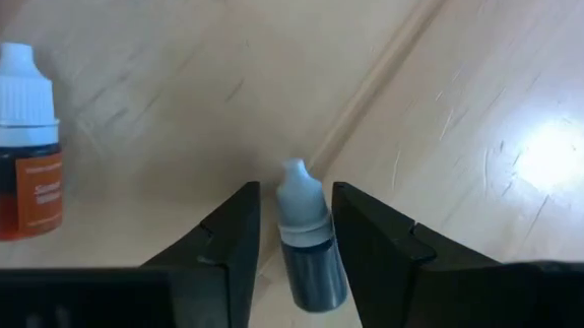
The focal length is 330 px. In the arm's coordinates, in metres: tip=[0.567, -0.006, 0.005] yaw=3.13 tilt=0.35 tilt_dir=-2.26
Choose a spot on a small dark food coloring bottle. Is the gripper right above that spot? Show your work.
Small dark food coloring bottle: at (14, 149)
Going straight down, the gripper lands at: (304, 201)
Error right in the picture ≈ -0.077 m
Error up in the picture ≈ 0.019 m
Picture right, in the arm's axes = (cos(yaw), sin(yaw)) = (cos(3.13), sin(3.13)) = (-1.000, 0.012)
Picture up, in the arm's axes = (-sin(yaw), cos(yaw)) = (-0.012, -1.000)
Move = error right × picture right + error up × picture up = -0.077 × (-1.000, 0.012) + 0.019 × (-0.012, -1.000) = (0.077, -0.020) m
New position = tip + move = (0.567, -0.006) + (0.077, -0.020) = (0.644, -0.026) m
Length of the move = √(0.077² + (-0.020)²) = 0.080 m
Lined up (within 0.02 m)? 0.080 ≥ 0.02, so no
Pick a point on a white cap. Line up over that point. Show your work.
White cap: at (14, 123)
Going straight down, the gripper lands at: (304, 201)
Error right in the picture ≈ -0.077 m
Error up in the picture ≈ 0.026 m
Picture right, in the arm's axes = (cos(yaw), sin(yaw)) = (cos(3.13), sin(3.13)) = (-1.000, 0.012)
Picture up, in the arm's axes = (-sin(yaw), cos(yaw)) = (-0.012, -1.000)
Move = error right × picture right + error up × picture up = -0.077 × (-1.000, 0.012) + 0.026 × (-0.012, -1.000) = (0.077, -0.027) m
New position = tip + move = (0.567, -0.006) + (0.077, -0.027) = (0.644, -0.033) m
Length of the move = √(0.077² + (-0.027)²) = 0.082 m
Lined up already (within 0.02 m)? 0.082 ≥ 0.02, so no
